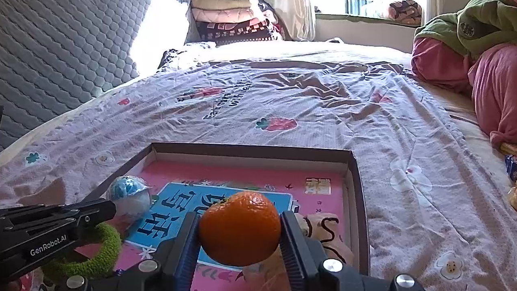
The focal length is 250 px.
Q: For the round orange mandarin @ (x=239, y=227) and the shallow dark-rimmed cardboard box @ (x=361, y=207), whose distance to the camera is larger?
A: The shallow dark-rimmed cardboard box is deeper.
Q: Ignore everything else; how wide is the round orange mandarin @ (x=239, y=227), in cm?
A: 3.7 cm
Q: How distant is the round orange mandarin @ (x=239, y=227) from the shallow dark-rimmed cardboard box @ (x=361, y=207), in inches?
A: It's about 6.3 in.
